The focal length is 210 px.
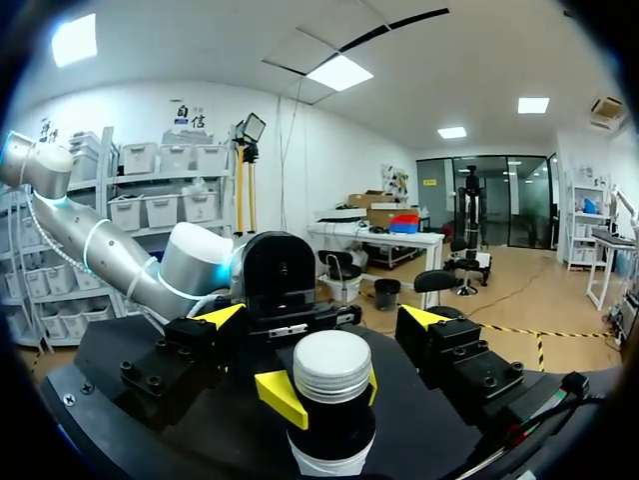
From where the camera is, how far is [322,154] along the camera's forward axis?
2.819m

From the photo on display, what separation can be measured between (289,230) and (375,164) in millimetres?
2185

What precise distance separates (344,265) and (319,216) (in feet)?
3.300

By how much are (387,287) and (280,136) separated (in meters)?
2.124

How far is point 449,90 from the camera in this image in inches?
72.66

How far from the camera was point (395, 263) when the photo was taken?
10.609 ft

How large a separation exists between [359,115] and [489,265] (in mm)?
2985

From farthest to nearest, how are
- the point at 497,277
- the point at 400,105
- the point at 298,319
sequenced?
the point at 400,105 → the point at 497,277 → the point at 298,319

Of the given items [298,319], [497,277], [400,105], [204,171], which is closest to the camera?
[298,319]

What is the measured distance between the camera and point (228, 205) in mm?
1718

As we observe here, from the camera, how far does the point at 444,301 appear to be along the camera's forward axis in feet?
6.229

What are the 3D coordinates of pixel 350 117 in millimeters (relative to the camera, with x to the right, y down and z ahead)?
(428, -2053, 3078)

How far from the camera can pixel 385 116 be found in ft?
9.710

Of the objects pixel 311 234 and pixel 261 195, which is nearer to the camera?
pixel 261 195

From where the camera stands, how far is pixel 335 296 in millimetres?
2107

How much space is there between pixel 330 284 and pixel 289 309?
1.979 meters

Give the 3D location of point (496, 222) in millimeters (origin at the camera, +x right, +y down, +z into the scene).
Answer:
(3871, -406, 3580)

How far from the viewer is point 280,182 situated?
241.4 cm

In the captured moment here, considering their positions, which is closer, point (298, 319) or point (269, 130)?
point (298, 319)

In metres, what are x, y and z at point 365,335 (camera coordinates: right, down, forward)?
(0.085, 0.199, 0.405)

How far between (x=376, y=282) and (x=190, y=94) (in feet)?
9.272

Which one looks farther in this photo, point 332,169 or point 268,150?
point 332,169

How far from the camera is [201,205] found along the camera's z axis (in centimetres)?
141.3
